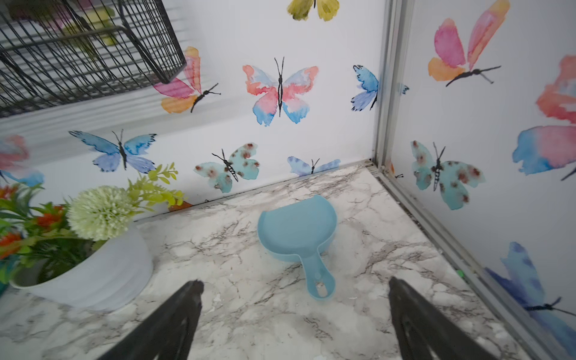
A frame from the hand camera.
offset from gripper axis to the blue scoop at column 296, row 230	Right 0.4 inches; down 5.9 inches.
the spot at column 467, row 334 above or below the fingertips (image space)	Below.
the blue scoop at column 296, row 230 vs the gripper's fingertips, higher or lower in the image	Higher.
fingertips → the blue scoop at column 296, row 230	10.5 inches.
